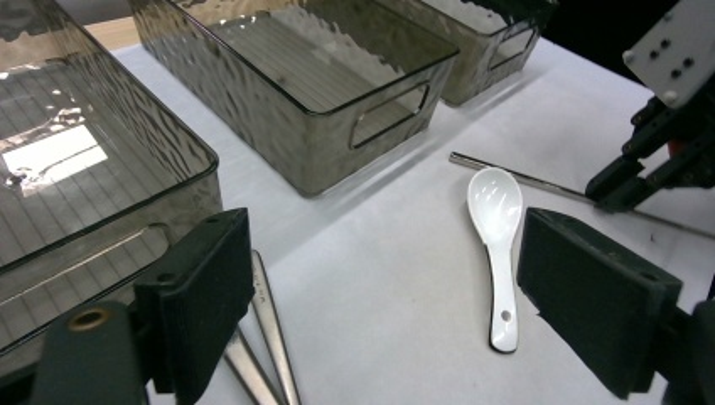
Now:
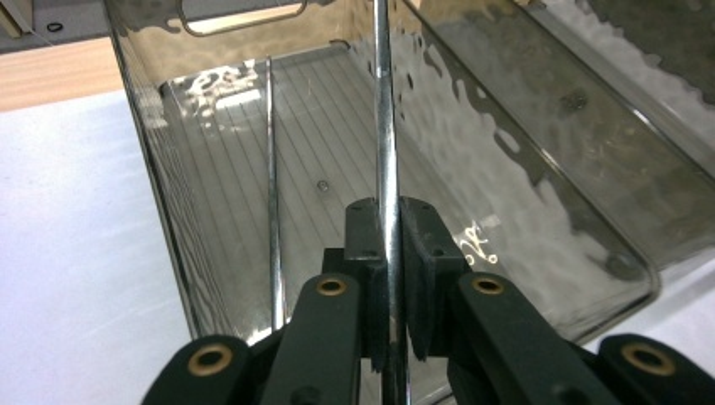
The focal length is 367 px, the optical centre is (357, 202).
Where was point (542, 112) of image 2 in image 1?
[218, 82]
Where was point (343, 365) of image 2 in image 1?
on the gripper
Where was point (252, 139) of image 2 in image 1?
out of view
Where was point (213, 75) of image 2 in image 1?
out of view
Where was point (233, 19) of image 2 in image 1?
out of view
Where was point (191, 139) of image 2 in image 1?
out of view
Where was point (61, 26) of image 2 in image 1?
out of view
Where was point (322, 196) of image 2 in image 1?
[17, 189]
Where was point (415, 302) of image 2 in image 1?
on the gripper
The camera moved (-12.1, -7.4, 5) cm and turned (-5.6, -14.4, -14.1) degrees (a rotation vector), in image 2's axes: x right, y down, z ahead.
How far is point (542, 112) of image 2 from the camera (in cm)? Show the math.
Same point in image 1: (218, 82)
Lens distortion: small
Without the rotation = (218, 82) rotated by (5.6, 14.4, 14.1) degrees = (349, 29)
Shift in x = 349 - 542 = -193 px
Pixels from centre = 349 - 357 = -8 px
Depth = (focal length * move right - pixels from centre * move ahead) / shift = (367 * (-12.1) - (-8) * 5) / (-193) = (-4440.7 - (-40)) / (-193) = -4400.7 / (-193) = 22.8 cm
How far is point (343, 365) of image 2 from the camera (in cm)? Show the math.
Same point in image 1: it moves with the camera, so can't triangulate
Depth ~ 5.2 cm
